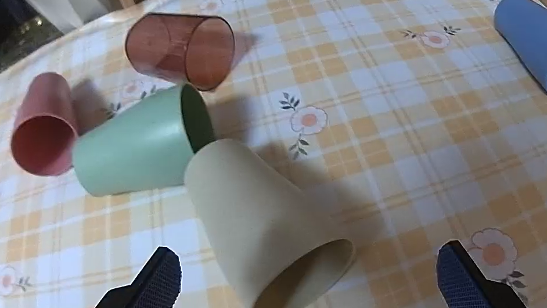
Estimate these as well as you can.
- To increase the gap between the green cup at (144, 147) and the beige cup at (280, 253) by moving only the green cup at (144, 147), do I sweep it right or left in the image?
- Left.
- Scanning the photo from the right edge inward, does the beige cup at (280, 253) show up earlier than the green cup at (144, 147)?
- Yes.
